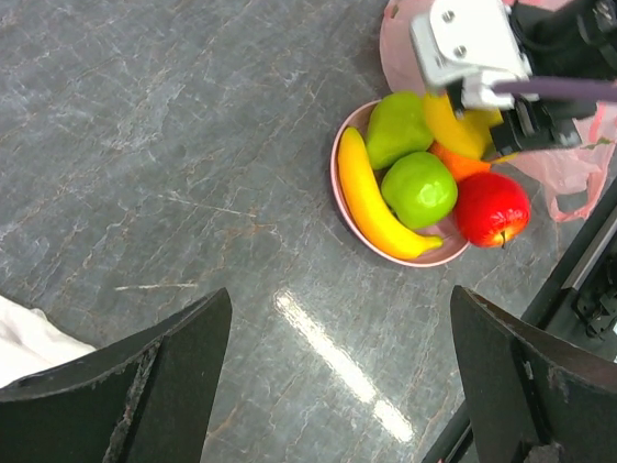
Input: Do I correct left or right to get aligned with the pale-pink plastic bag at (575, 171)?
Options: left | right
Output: right
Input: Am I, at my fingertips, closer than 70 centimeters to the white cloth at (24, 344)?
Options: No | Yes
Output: Yes
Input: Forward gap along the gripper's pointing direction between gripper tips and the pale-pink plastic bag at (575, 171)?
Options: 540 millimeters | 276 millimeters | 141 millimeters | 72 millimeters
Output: 276 millimeters
